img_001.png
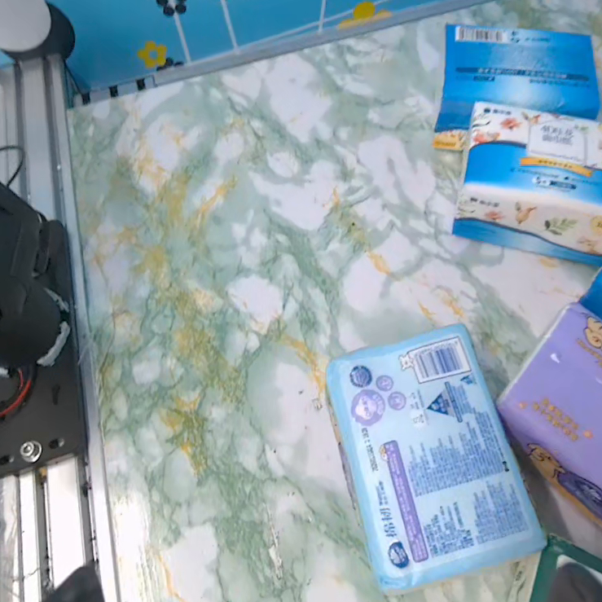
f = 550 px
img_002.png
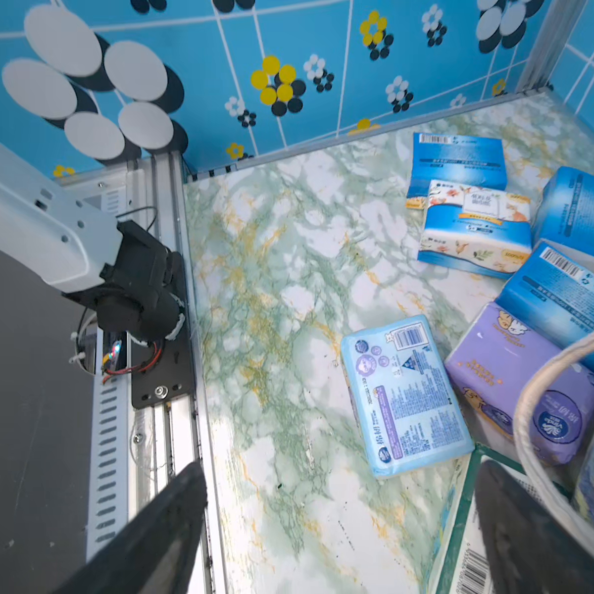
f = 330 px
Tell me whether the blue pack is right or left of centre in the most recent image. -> right
